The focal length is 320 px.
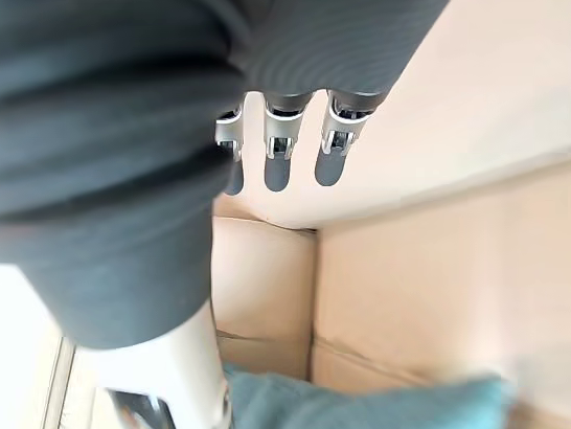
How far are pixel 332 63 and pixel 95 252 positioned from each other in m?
0.066

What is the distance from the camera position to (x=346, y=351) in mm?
628

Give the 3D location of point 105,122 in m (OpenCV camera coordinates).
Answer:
(-0.027, -0.014, 0.046)

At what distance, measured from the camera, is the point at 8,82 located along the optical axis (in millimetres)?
41

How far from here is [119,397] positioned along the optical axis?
0.242ft

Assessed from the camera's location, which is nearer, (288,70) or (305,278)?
(288,70)

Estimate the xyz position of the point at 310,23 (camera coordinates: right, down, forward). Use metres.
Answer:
(0.005, -0.038, 0.064)

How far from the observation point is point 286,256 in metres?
0.802

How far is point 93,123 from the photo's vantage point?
0.045 metres

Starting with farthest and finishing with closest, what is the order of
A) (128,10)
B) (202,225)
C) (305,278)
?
(305,278), (202,225), (128,10)

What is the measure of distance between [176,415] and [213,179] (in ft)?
0.199

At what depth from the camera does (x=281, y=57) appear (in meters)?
0.072

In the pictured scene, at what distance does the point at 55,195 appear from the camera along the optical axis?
4.9 centimetres

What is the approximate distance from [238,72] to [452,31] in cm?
18.3

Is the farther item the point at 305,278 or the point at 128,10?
the point at 305,278

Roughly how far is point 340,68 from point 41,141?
6.5 centimetres

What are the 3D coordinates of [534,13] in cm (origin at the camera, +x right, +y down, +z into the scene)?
(12.6, -10.2, 16.8)

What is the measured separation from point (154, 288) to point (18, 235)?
0.082 ft

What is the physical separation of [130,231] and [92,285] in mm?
15

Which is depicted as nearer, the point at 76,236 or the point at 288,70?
the point at 76,236

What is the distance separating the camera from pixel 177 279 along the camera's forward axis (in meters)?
0.065

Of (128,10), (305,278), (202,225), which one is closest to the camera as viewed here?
(128,10)

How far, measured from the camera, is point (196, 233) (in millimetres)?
65
